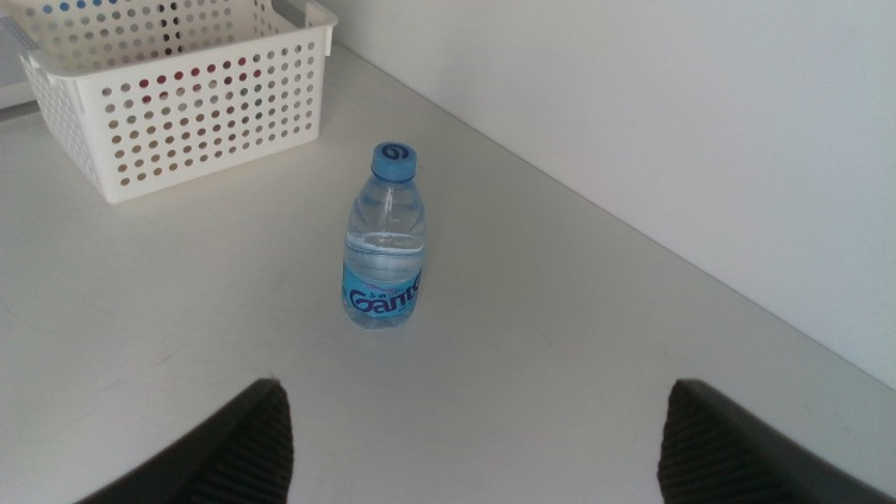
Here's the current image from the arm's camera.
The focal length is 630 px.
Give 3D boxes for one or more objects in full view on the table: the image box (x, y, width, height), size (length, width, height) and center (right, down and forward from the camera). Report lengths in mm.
1. blue water bottle: [342, 143, 84, 186]; [53, 49, 174]; [-49, 7, 494] mm

